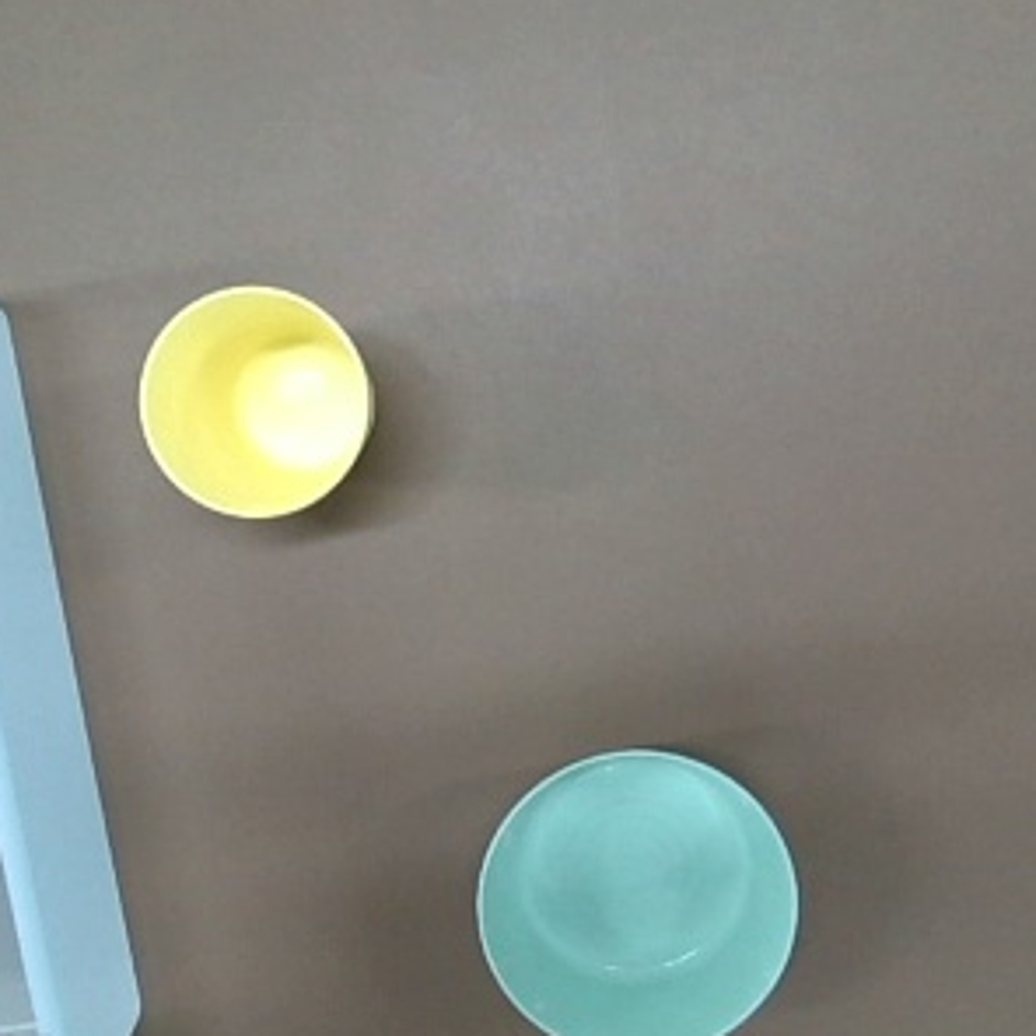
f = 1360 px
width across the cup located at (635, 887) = 12.1 centimetres.
